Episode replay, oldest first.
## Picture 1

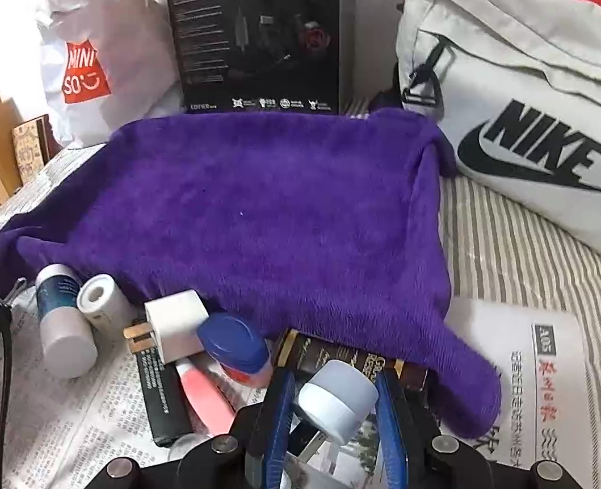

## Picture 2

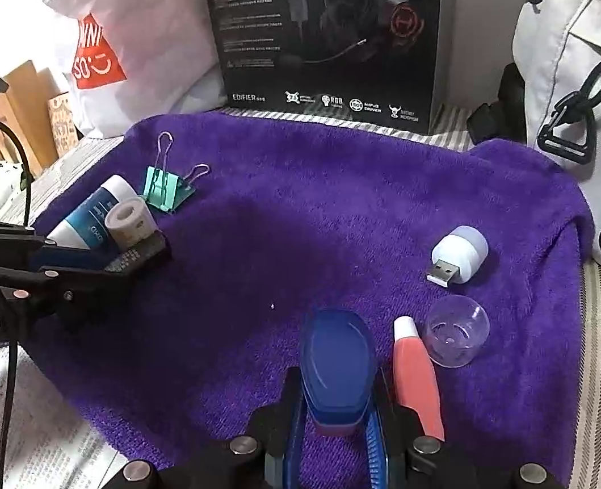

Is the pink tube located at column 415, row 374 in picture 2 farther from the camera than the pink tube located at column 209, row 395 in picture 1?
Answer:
no
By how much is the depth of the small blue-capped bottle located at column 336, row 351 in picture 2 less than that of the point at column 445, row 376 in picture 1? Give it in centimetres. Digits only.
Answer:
4.1
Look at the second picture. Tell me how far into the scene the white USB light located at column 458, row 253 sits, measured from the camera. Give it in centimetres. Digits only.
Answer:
15.2
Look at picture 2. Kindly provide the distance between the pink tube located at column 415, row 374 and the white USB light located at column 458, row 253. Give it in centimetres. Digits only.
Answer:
6.3
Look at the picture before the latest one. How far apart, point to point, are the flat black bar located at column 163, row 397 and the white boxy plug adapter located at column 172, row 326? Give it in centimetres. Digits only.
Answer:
3.7
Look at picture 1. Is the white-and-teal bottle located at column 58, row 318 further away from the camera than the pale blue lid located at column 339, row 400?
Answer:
yes
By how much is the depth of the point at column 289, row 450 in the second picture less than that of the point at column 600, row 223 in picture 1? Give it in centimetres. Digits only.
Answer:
12.5
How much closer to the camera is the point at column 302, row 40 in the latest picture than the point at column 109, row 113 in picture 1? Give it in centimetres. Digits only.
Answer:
12.2
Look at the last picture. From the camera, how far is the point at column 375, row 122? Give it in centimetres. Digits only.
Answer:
29.2
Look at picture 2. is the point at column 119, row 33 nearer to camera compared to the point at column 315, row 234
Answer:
no
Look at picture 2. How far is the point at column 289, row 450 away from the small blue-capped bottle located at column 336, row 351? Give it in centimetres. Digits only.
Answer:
3.4
